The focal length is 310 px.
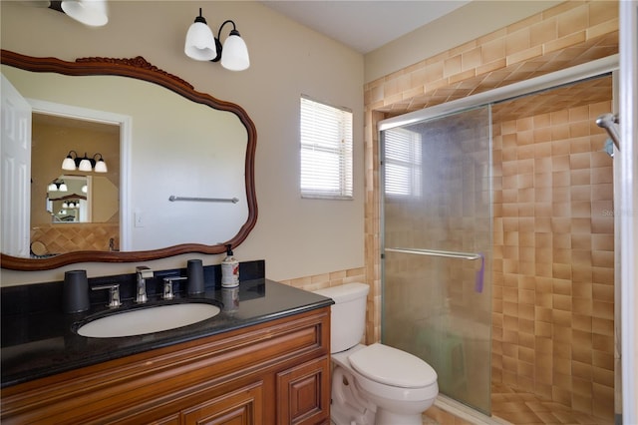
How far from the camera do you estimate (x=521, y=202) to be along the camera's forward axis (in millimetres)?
2389

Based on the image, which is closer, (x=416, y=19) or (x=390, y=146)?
(x=416, y=19)

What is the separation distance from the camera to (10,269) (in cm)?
113

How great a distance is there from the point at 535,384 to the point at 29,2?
11.8ft

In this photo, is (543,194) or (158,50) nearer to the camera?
(158,50)

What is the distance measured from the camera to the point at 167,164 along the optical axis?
1481mm

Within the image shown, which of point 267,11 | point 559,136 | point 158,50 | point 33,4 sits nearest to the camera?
point 33,4

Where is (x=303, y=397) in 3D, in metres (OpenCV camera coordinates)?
(-0.06, 0.75, 1.25)

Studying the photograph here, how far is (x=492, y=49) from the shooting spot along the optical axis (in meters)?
1.64

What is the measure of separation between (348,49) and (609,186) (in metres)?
1.96

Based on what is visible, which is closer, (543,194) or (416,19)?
(416,19)

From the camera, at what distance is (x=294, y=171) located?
6.26ft

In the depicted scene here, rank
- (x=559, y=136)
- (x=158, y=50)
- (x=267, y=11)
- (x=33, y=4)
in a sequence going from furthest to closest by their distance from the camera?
1. (x=559, y=136)
2. (x=267, y=11)
3. (x=158, y=50)
4. (x=33, y=4)

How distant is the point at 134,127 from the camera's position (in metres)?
1.39

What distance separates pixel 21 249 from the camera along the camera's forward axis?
3.76 feet

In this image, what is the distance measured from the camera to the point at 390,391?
4.97 ft

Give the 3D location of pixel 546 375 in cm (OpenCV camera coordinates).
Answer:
(167, 119, 226)

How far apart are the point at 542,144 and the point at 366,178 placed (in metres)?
1.33

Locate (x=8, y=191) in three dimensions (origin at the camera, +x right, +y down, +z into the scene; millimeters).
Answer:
(-1124, -78, 1116)

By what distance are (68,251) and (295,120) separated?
1321 millimetres

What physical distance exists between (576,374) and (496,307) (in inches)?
24.0

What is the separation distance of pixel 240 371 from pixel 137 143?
1079 millimetres

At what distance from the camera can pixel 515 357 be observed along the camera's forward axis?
7.88 feet
